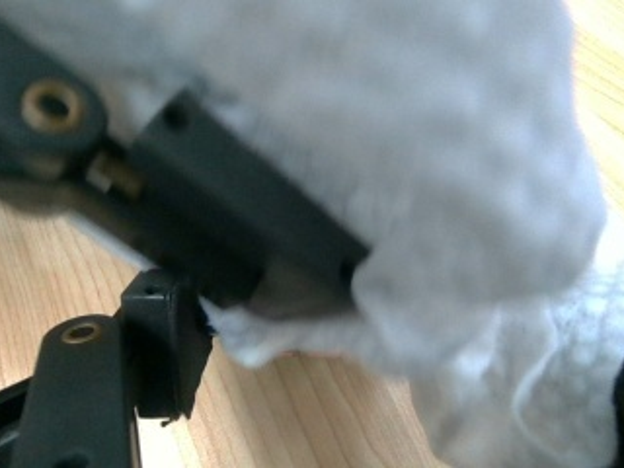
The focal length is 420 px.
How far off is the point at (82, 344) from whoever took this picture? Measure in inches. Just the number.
2.5
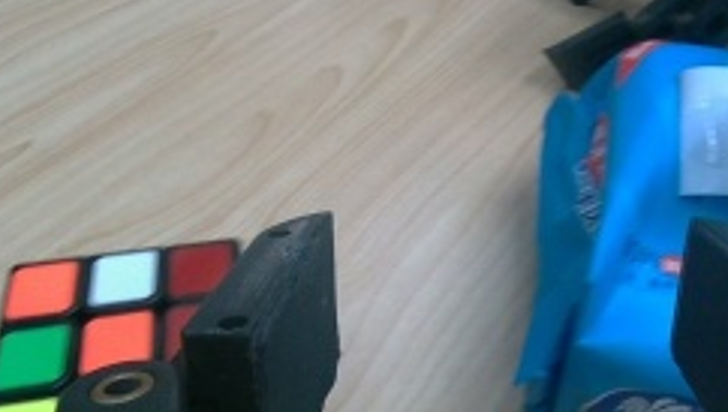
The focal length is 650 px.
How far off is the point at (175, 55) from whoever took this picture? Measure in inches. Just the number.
12.5
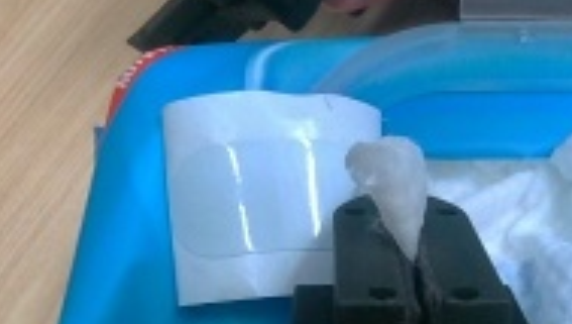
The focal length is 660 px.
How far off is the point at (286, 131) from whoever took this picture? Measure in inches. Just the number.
4.7
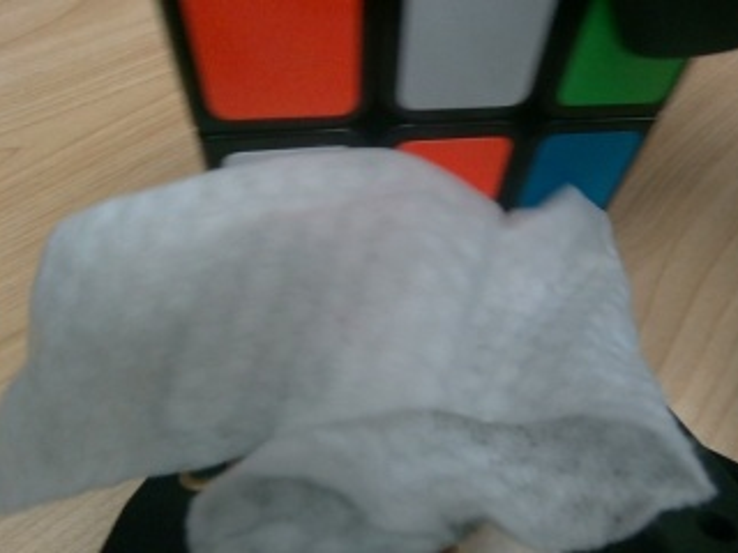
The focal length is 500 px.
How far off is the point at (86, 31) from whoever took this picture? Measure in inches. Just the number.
7.5
